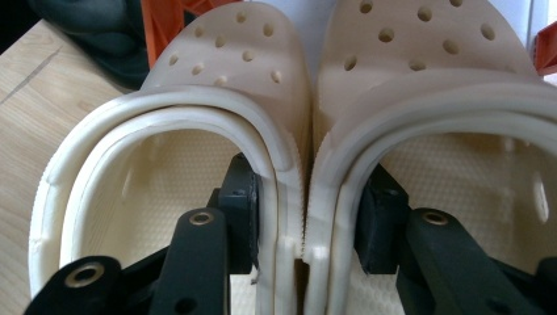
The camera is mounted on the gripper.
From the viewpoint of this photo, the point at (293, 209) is 3.3 inches away.
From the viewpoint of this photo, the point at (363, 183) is 3.1 inches away.
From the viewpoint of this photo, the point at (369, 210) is 3.0 inches away.
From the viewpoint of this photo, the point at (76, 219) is 3.7 inches away.
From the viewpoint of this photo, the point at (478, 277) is 2.0 inches away.
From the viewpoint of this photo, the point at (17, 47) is 12.9 inches away.
